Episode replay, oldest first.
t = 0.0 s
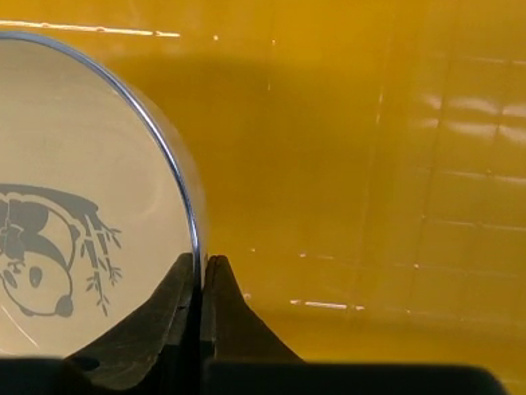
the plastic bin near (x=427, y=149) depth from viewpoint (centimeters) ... 25.9
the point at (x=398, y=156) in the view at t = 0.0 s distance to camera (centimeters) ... 26.0
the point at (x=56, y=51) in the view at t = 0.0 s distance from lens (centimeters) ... 14.6
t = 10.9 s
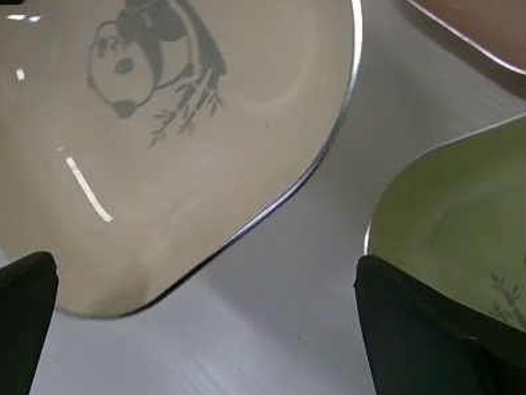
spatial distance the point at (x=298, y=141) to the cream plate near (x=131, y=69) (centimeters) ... 7.0
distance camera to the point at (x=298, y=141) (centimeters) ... 14.8
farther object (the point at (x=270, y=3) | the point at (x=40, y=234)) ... point at (x=40, y=234)
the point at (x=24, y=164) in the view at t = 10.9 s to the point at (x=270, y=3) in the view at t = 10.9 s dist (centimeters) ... 10.7
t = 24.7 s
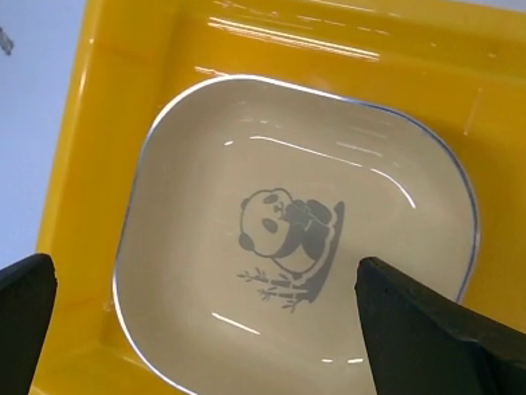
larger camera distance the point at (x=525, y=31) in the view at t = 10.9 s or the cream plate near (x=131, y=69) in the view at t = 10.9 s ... point at (x=525, y=31) in the view at t = 10.9 s
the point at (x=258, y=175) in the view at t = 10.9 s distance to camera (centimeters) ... 15.5
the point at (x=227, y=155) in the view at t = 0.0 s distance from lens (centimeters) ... 26.0
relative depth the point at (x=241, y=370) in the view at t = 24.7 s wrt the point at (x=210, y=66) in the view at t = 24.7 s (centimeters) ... -4.8
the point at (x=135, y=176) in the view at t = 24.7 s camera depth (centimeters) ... 23.6
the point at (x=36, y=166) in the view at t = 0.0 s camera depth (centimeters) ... 16.4
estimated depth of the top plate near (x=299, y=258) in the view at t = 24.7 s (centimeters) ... 25.1
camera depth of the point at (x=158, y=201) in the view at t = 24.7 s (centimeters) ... 24.9
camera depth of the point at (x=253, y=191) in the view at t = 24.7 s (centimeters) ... 25.4
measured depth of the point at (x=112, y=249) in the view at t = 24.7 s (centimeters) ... 31.8
